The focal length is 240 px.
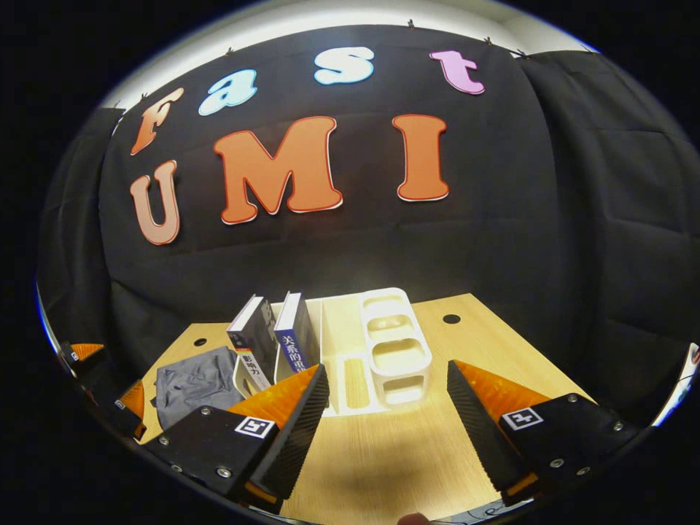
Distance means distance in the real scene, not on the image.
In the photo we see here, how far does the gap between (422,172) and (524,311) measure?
0.769 metres

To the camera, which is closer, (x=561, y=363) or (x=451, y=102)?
(x=451, y=102)

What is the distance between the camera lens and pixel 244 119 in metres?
0.491

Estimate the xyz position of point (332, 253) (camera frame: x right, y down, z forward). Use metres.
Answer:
(-0.050, -0.030, 0.672)

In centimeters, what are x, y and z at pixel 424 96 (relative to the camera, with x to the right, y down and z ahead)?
(19.3, -54.8, 48.5)

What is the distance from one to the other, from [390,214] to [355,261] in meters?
0.185

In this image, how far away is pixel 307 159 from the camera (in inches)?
21.60

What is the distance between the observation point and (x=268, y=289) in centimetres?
72.2

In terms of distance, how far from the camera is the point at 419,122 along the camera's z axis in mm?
516

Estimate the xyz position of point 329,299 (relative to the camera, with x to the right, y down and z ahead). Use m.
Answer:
(-0.046, 0.090, 0.501)

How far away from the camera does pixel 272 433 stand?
0.063m

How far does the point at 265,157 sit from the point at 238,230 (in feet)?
0.813

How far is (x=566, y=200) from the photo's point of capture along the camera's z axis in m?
0.578

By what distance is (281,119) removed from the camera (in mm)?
504

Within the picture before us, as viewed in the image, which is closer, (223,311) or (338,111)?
(338,111)

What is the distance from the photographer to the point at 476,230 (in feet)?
2.173

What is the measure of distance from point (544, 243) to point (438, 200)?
0.525 metres

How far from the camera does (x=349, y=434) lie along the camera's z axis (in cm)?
31.4

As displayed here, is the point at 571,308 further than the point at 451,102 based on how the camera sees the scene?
Yes

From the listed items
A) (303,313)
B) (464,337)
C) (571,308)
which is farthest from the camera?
(571,308)

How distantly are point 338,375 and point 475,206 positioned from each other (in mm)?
662

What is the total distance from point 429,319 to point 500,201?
0.495 metres

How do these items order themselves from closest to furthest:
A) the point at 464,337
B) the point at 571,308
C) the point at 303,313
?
1. the point at 303,313
2. the point at 464,337
3. the point at 571,308
